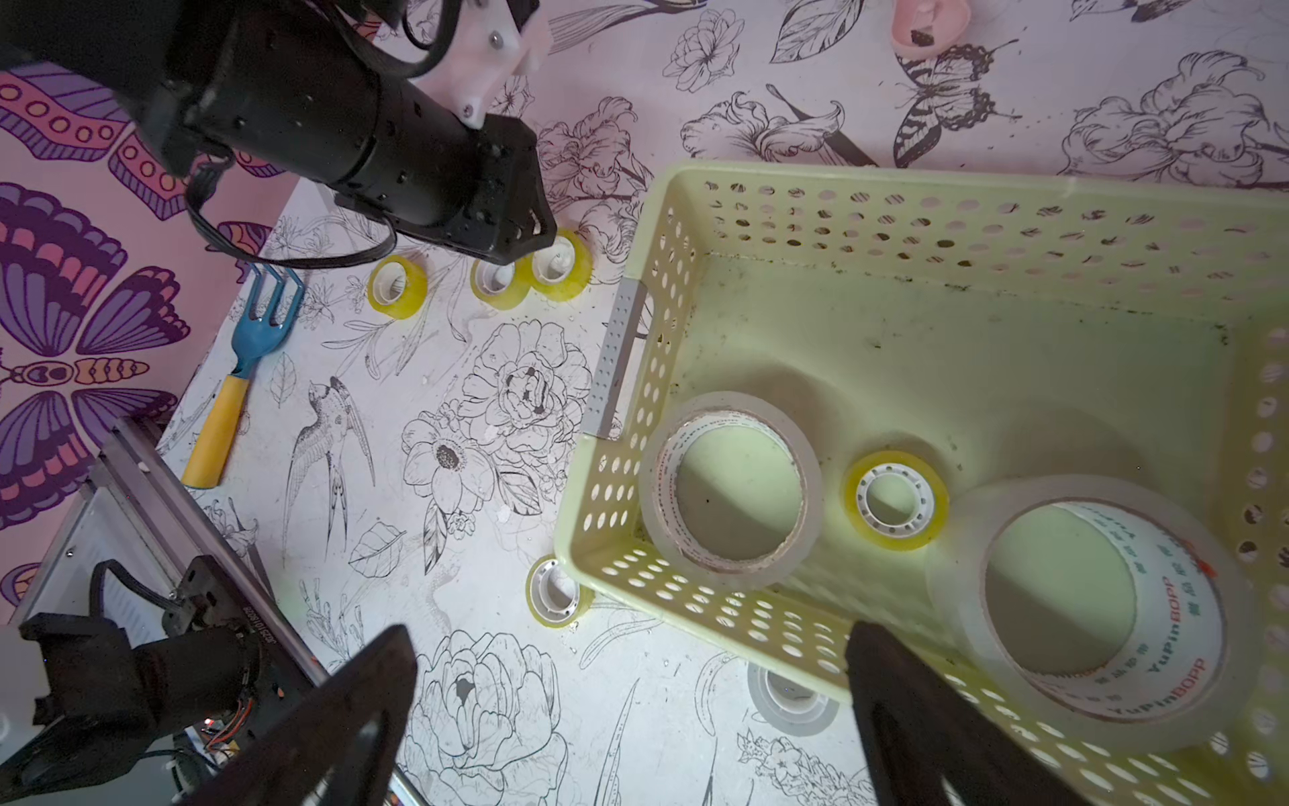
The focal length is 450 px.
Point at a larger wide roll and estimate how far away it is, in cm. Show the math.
Pixel: (1170, 690)
Opposite edges: (1035, 715), (1159, 495)
Apparent size = sqrt((1159 - 1035)**2 + (715 - 495)**2) = 253 px
Actual size ~ 9.9 cm
Depth = focal length * actual size / apparent size = 450 * 9.9 / 253 = 17.6 cm
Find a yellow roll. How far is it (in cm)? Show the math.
Pixel: (906, 535)
Opposite edges: (873, 542), (916, 457)
Apparent size = sqrt((916 - 873)**2 + (542 - 457)**2) = 95 px
Actual size ~ 4.7 cm
Depth = focal length * actual size / apparent size = 450 * 4.7 / 95 = 22.3 cm
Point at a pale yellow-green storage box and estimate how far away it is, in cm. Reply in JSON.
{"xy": [1009, 326], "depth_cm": 25.1}
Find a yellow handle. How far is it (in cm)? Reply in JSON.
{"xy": [203, 471], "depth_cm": 42.1}
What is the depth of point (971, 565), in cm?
20.1
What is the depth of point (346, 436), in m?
0.40
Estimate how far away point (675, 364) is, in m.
0.31
